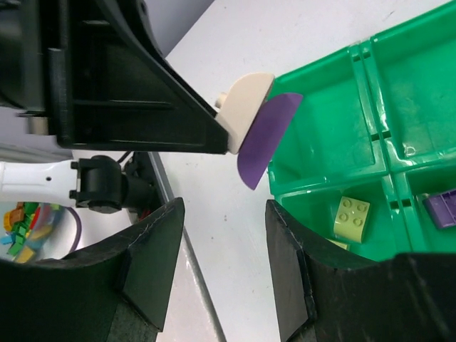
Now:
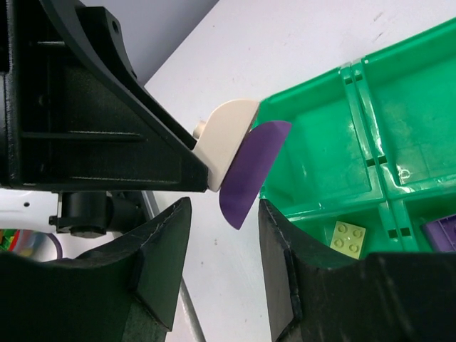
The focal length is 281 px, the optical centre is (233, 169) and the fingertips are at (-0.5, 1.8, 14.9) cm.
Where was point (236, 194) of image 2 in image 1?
[252, 158]
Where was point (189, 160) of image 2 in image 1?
[213, 126]
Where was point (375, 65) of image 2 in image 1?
[385, 44]
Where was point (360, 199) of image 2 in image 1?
[363, 172]
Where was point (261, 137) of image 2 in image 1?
[275, 107]
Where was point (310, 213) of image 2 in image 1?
[315, 186]
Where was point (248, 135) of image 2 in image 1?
[263, 106]
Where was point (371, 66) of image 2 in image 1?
[380, 45]
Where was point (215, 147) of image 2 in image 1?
[235, 115]
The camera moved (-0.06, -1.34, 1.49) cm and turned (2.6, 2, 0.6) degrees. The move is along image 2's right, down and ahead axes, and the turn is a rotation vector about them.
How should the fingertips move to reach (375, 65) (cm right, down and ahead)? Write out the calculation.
Match in image 1: (385, 44)
Lens distortion: small
Corrected for the turn = (385, 44) rotated by (-2.6, -2, -0.6) degrees = (369, 60)
Shift in x = 369 - 375 = -6 px, too small to triangulate
Depth by eye: about 31.0 cm
Right of the camera: about 15.9 cm
Down from the camera: about -11.6 cm
Offset = (right, down, depth) - fingertips = (15.9, -11.6, 31.0) - (-0.5, 1.8, 14.9) = (16.4, -13.4, 16.1) cm
Between the fingers? no
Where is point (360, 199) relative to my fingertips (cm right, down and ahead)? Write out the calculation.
Match in image 1: (363, 172)
Lens distortion: small
Corrected for the turn = (363, 172) rotated by (-2.6, -2, -0.6) degrees = (352, 183)
Shift in y = 183 - 199 = -16 px
Pixels from centre = 183 - 169 = 14 px
Depth = (focal length * move down - pixels from centre * move ahead) / shift = (281 * (-1.34) - 14 * 1.49) / (-16) = (-376.54 - 20.86) / (-16) = -397.4 / (-16) = 24.8 cm
Right of the camera = (x - centre x) * depth / focal length = (360 - 233) * 24.8 / 281 = 11.2 cm
Down from the camera = (y - centre y) * depth / focal length = (199 - 169) * 24.8 / 281 = 2.6 cm
Offset = (right, down, depth) - fingertips = (11.2, 2.6, 24.8) - (-0.5, 1.8, 14.9) = (11.7, 0.8, 9.9) cm
Between the fingers? no
